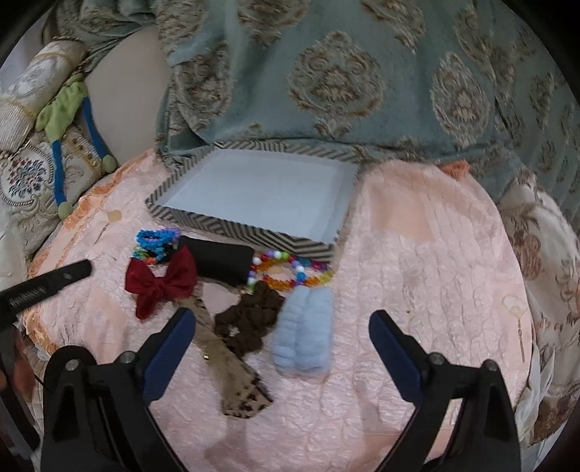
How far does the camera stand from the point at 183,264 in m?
0.234

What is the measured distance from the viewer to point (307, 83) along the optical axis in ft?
1.196

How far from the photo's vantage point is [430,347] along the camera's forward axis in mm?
168

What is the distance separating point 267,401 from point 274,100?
0.505m

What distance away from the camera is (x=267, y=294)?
0.212 m

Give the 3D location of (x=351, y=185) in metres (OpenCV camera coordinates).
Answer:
(0.119, -0.105, 0.350)

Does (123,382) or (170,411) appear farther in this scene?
(170,411)

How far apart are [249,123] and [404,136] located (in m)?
0.337

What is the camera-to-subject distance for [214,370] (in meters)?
0.163

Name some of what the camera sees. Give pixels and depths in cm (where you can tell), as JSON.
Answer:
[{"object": "black pouch", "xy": [221, 261], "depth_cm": 24.6}, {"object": "gold patterned ribbon", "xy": [232, 370], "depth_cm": 15.5}, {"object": "rainbow bead bracelet", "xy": [290, 272]}, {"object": "teal patterned blanket", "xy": [344, 83], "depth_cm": 34.7}, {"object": "red bow", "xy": [160, 283], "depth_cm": 22.9}, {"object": "brown scrunchie", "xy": [250, 320], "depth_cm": 19.7}]

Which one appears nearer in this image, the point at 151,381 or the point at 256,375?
the point at 151,381

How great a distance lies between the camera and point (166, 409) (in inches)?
6.00

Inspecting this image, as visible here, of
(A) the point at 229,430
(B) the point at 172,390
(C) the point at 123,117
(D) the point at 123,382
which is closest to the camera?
(D) the point at 123,382

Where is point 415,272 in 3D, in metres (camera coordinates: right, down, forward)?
(0.165, 0.030, 0.232)

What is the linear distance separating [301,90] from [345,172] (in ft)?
0.661

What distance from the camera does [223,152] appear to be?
45.1 centimetres

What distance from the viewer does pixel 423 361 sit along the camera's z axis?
61mm

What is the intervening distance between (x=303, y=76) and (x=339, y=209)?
0.304 m
